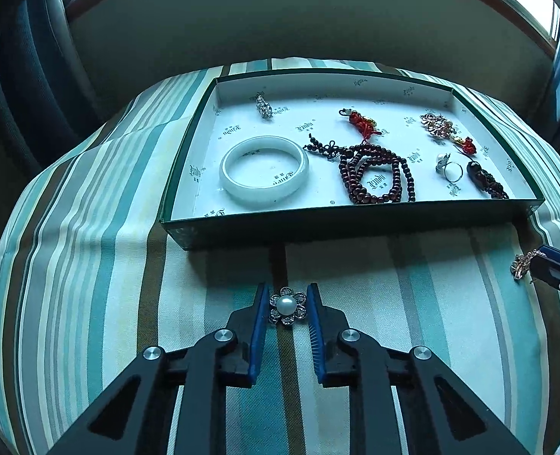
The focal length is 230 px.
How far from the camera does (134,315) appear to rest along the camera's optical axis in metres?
0.122

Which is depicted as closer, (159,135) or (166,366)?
(166,366)

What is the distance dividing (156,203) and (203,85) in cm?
28.4

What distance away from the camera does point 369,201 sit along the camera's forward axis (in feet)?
0.476

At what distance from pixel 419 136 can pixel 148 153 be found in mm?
287

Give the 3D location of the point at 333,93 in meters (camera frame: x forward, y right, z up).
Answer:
(0.246, 0.064, 0.164)

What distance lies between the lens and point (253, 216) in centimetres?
11.5

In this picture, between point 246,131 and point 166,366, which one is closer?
point 166,366

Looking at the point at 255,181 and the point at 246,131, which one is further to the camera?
the point at 246,131

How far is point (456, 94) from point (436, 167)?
0.178 meters

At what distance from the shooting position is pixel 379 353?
64 millimetres

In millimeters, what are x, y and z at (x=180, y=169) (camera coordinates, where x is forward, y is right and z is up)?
(147, -68, 40)

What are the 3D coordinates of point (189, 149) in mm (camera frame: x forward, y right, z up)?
(163, -70, 60)

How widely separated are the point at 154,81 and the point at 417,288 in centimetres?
81.9

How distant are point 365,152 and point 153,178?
186 millimetres

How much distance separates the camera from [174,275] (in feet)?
0.450

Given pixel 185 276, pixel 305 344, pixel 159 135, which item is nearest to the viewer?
pixel 305 344

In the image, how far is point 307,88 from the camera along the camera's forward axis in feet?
0.796

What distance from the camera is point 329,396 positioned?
95 mm

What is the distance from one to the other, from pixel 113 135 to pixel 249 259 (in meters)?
0.346

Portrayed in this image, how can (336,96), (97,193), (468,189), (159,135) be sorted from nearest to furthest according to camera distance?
(468,189)
(97,193)
(159,135)
(336,96)

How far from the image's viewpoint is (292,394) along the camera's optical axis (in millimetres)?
97

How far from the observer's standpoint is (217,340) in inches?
2.92
